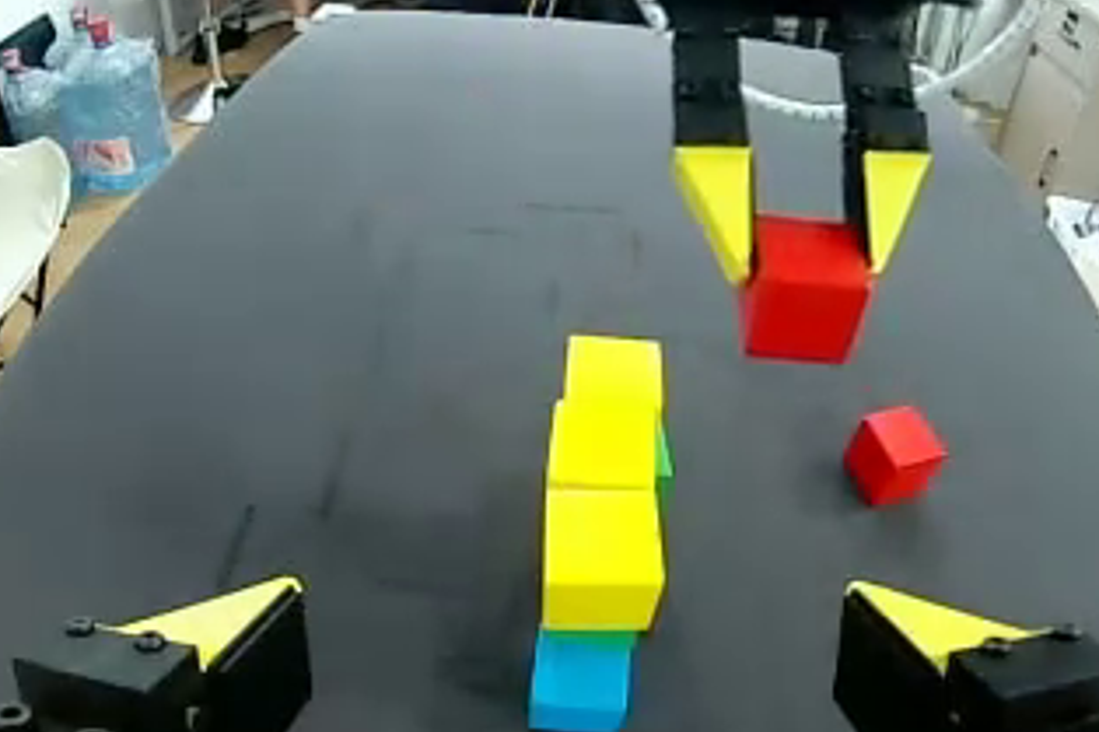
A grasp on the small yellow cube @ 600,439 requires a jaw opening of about 3.1 cm.
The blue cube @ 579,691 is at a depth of 21.0 cm.
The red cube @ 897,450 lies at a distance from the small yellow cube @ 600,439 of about 15.3 cm.
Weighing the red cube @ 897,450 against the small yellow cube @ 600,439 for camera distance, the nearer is the small yellow cube.
